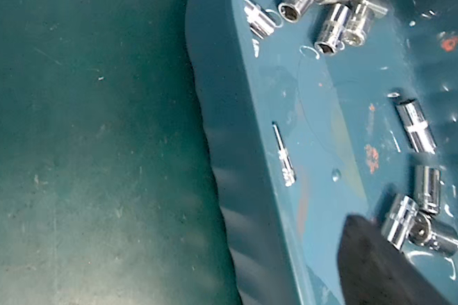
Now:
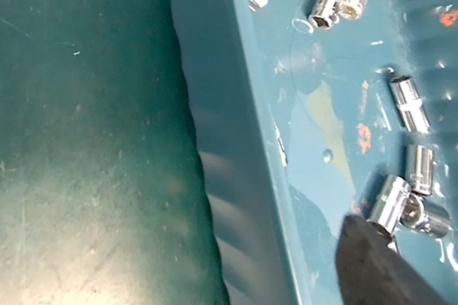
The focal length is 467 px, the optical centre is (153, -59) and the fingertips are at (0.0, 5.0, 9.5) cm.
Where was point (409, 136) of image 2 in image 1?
[416, 156]
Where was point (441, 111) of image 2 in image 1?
[447, 133]
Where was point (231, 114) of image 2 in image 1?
[239, 133]
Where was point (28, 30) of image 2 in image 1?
[58, 58]
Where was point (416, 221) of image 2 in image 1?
[425, 239]
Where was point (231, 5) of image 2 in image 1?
[234, 34]
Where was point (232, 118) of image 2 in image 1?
[240, 136]
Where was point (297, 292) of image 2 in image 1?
[299, 296]
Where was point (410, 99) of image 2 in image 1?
[416, 121]
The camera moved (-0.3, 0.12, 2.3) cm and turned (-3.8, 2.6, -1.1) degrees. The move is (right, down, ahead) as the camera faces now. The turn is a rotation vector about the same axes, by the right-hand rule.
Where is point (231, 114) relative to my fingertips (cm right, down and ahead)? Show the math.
In image 1: (239, 133)
Lens distortion: small
With the camera's turn undone = (239, 133) rotated by (3.8, -2.6, 1.1) degrees = (212, 98)
Shift in x = 212 - 231 = -19 px
Pixels from centre = 212 - 153 = 59 px
Depth = (focal length * move right - pixels from centre * move ahead) / shift = (467 * (-0.3) - 59 * 2.3) / (-19) = (-140.1 - 135.7) / (-19) = -275.8 / (-19) = 14.5 cm
Right of the camera: about 2.4 cm
Down from the camera: about 5.0 cm
Offset = (right, down, depth) - fingertips = (2.4, 5.0, 14.5) - (0.0, 5.0, 9.5) = (2.4, 0.0, 5.0) cm
Between the fingers? no
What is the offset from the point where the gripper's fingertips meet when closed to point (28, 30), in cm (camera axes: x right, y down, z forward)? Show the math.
In image 1: (58, 58)
Lens distortion: small
With the camera's turn undone = (58, 58) rotated by (3.8, -2.6, 1.1) degrees = (35, 25)
Shift in x = 35 - 28 = 7 px, too small to triangulate
Depth: about 16.7 cm
Right of the camera: about -4.4 cm
Down from the camera: about 3.0 cm
Offset = (right, down, depth) - fingertips = (-4.4, 3.0, 16.7) - (0.0, 5.0, 9.5) = (-4.4, -2.0, 7.2) cm
Between the fingers? no
